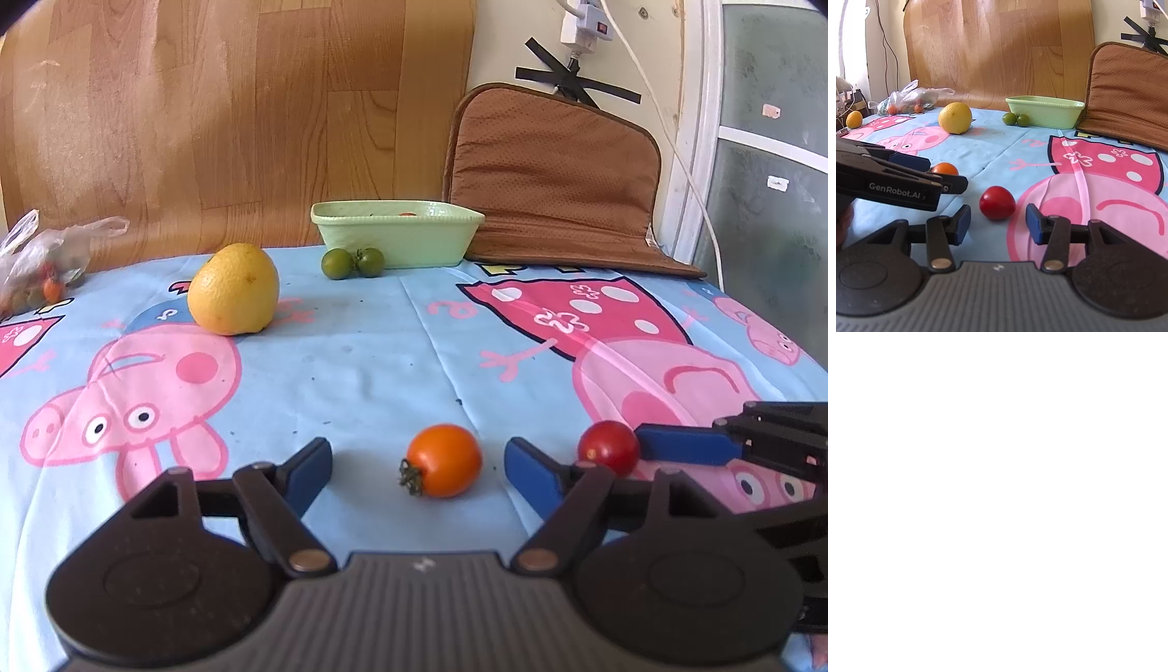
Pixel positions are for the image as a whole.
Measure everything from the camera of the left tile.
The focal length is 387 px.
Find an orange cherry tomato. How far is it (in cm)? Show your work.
Location: (444, 460)
Edge pixels: (406, 455), (481, 468)
Apparent size = sqrt((481 - 406)^2 + (468 - 455)^2) = 76 px
Physical size: about 3.0 cm
Depth = focal length * physical size / apparent size = 387 * 3.0 / 76 = 15.3 cm
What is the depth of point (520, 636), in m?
0.040
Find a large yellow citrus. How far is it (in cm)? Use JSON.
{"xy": [235, 295], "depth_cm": 21.1}
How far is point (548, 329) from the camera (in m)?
0.267
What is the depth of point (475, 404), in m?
0.196
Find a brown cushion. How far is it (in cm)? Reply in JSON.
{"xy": [557, 181], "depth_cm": 49.5}
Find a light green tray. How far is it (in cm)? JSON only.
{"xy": [399, 237], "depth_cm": 34.5}
